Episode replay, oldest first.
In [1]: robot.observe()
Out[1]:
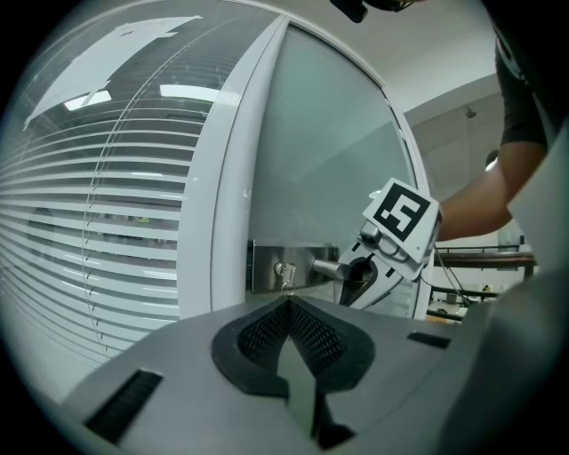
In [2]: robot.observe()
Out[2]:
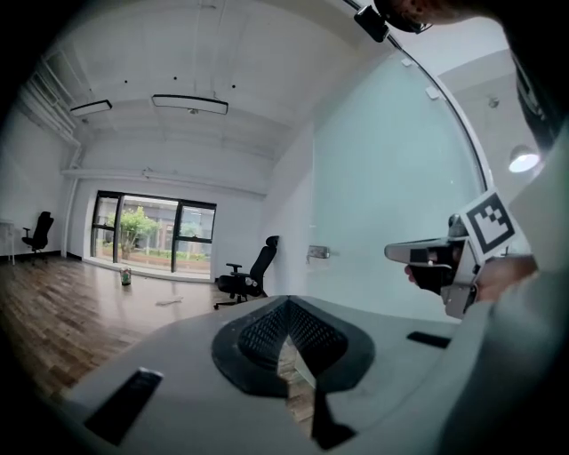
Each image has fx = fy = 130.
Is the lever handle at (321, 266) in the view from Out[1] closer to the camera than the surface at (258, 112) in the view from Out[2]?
Yep.
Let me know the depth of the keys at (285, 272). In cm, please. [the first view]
18.6 cm.
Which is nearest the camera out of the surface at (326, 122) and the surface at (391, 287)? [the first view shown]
The surface at (391, 287).
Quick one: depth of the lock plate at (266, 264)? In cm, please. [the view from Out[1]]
17.6 cm.
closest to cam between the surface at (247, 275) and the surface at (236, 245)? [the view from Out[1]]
The surface at (236, 245).
